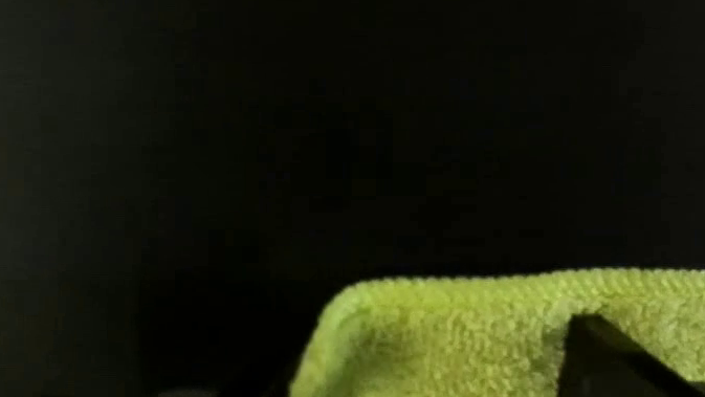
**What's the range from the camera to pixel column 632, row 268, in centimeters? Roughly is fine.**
The depth is 16 cm.

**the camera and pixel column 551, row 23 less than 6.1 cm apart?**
no

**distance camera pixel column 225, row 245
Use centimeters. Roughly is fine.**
Depth: 15 cm.

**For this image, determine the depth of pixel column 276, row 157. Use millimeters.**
That's 143 mm.

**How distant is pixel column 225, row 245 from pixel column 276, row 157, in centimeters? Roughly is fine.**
~2 cm

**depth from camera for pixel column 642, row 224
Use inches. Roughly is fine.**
It's 6 in away.

